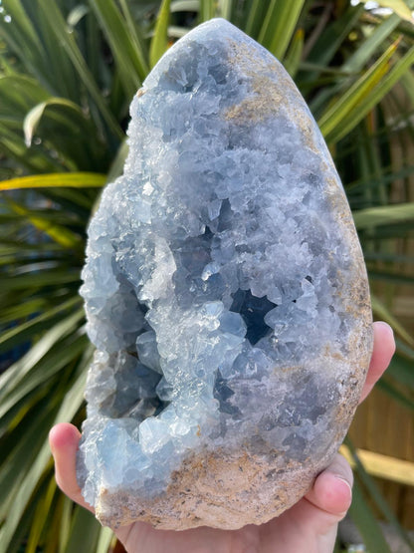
**Are the camera and point (209, 314) separated by more than 20 cm?**
Yes

**Give the 3D distance separating point (277, 408) and the raw crystal specimen near (221, 299).**
4.6 cm

**Has the raw crystal specimen near (221, 299) got more than 51 cm of space between it and the camera?**
No

**What is the Euclidean distance between point (310, 232) and point (209, 314)?**
5.0 cm

**Depth to point (310, 232), please.**
31.1 cm

**What's the distance to point (278, 222) from the camera position?**
30.8 cm

**Would point (277, 408) be more than 76 cm from the camera in this shot?**
No

